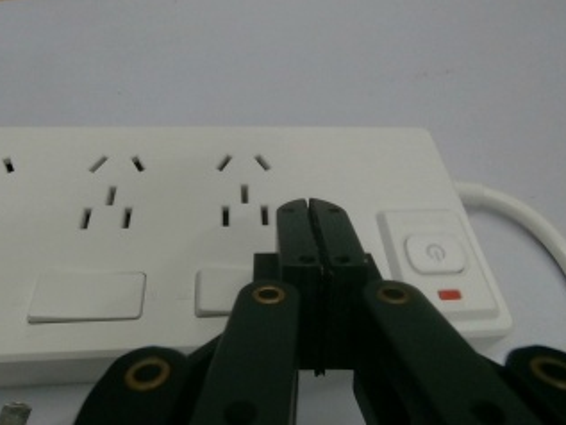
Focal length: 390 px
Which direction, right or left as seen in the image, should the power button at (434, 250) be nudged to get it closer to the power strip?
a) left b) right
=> a)
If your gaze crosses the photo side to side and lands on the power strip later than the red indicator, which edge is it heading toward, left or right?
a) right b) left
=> b)
